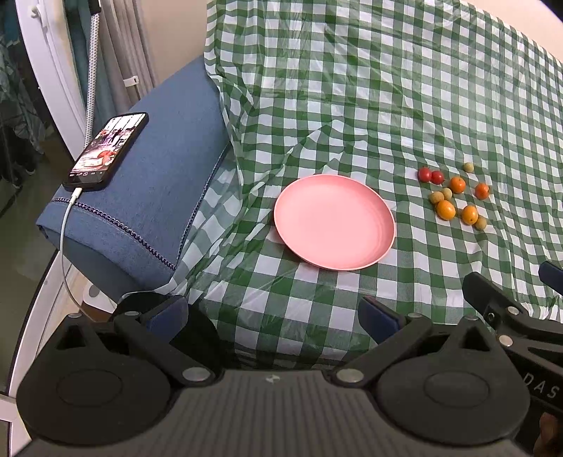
Question: Looking at the pink plate, how wide is it? Round it.
Answer: approx. 20 cm

Question: Between the orange seen at (444, 208) and the blue sofa armrest, which is further from where the shot was taken?
Answer: the orange

Question: Quick one: depth of the cloth seen at (372, 92)? Round it.
Answer: approx. 57 cm

Question: Between the pink plate and the phone, which is further from where the shot was taken?
Answer: the pink plate

